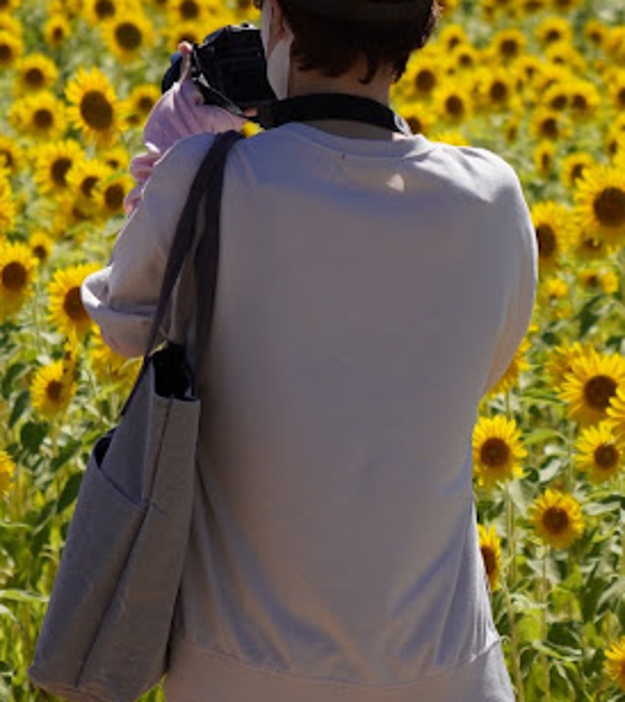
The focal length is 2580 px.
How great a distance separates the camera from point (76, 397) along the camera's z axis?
16.8 ft

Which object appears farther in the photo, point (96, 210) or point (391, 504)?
point (96, 210)

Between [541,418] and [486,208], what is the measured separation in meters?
2.96

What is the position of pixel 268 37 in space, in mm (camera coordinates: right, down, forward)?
(-48, -343, 2835)

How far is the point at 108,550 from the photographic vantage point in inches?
109

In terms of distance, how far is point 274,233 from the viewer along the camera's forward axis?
2.72 meters

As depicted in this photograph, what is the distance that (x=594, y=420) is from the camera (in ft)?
13.9

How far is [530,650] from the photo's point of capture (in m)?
4.25

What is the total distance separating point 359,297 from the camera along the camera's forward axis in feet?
8.96

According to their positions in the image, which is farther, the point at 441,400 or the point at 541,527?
the point at 541,527

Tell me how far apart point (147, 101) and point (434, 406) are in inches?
174

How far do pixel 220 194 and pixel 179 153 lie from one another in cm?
6

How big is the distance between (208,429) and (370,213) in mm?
305

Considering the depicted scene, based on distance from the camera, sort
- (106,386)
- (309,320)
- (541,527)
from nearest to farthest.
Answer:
(309,320) < (541,527) < (106,386)

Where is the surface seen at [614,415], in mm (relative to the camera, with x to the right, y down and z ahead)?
(475, 102, 4036)

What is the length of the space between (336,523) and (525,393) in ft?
6.64

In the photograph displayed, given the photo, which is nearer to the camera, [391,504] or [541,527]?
[391,504]

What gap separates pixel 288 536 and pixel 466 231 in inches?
15.0

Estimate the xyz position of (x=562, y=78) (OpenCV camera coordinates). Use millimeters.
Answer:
(708, -774, 7297)

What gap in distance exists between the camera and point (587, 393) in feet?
13.9

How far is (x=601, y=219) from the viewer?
509 cm

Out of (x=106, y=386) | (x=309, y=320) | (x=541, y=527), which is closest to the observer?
(x=309, y=320)

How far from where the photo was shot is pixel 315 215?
2716 mm
